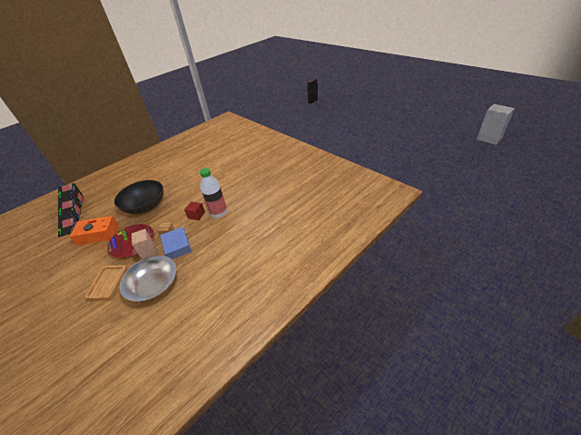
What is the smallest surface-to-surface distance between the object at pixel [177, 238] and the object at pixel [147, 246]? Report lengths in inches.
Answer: 0.9 inches
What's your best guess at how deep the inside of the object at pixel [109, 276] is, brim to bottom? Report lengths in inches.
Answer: 0.3 inches
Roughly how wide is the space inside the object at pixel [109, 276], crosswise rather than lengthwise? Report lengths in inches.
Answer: 2.3 inches
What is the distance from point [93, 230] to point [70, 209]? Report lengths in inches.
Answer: 7.7 inches
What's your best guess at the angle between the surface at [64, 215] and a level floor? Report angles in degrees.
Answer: 17 degrees
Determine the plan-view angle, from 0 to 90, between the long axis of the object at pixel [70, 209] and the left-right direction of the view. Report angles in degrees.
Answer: 69 degrees
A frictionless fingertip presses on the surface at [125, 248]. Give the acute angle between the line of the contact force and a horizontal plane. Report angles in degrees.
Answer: 90 degrees
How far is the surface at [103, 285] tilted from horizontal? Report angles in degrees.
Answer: 0 degrees
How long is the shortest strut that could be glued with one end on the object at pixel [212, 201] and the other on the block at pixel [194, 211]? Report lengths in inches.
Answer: 0.6 inches
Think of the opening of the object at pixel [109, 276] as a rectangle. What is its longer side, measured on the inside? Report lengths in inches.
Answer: 3.6 inches
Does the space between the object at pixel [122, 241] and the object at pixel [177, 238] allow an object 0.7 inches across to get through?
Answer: yes
